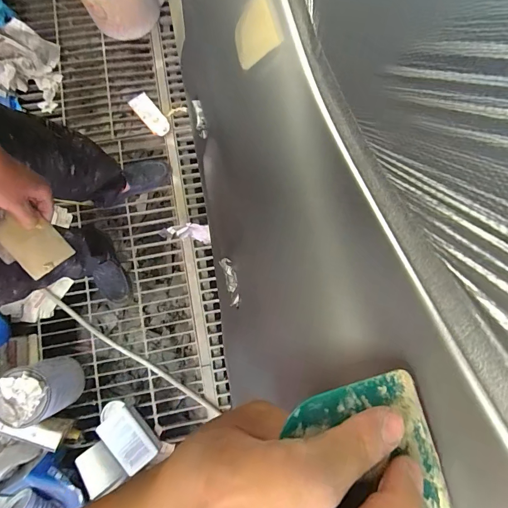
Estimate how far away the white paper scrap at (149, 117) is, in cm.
129.6
